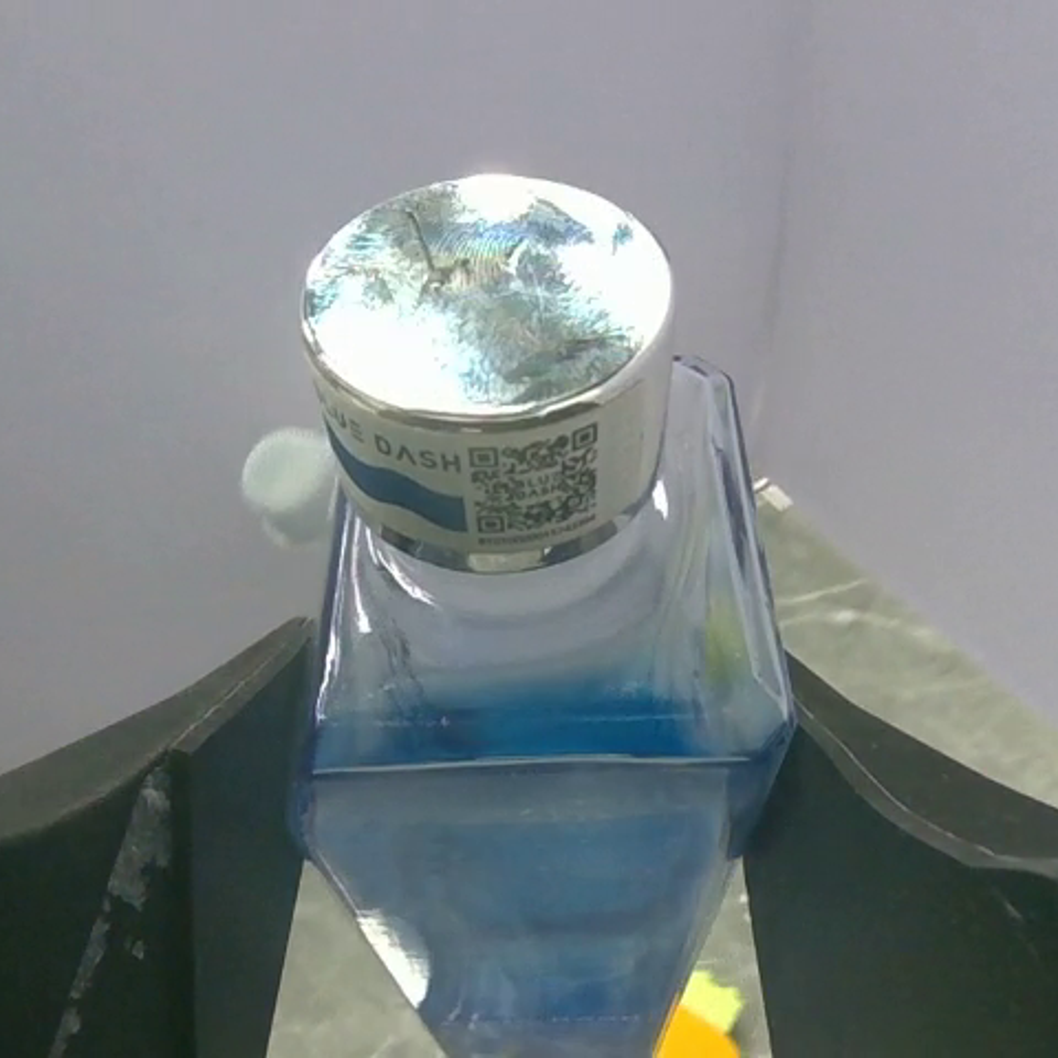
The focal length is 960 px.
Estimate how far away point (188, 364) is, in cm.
53.2
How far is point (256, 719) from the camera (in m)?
0.11
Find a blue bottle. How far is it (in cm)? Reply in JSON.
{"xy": [549, 726], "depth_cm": 9.4}
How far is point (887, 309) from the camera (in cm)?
64.8
